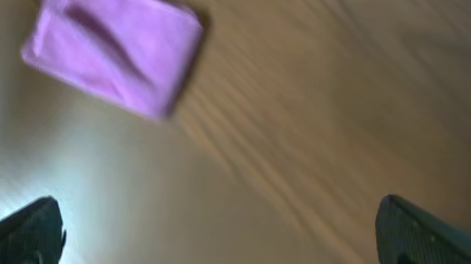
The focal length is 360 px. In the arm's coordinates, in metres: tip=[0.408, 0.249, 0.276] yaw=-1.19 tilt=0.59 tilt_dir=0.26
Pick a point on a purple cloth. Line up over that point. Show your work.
Purple cloth: pixel (114, 39)
Where the gripper would land: (193, 167)
Gap right in the image ≈ -0.081 m
Gap up in the image ≈ 0.125 m
Image right, in the arm's axes = (cos(yaw), sin(yaw)) = (cos(-1.19), sin(-1.19)) = (0.372, -0.928)
Image up, in the arm's axes = (-sin(yaw), cos(yaw)) = (0.928, 0.372)
Move = gap right · image right + gap up · image up = -0.081 · (0.372, -0.928) + 0.125 · (0.928, 0.372) = (0.086, 0.122) m
Target = tip + move = (0.408, 0.249) + (0.086, 0.122) = (0.494, 0.371) m
Distance to move = √(0.086² + 0.122²) = 0.149 m
Lined up before the move (within 0.02 m)? 0.149 ≥ 0.02, so no
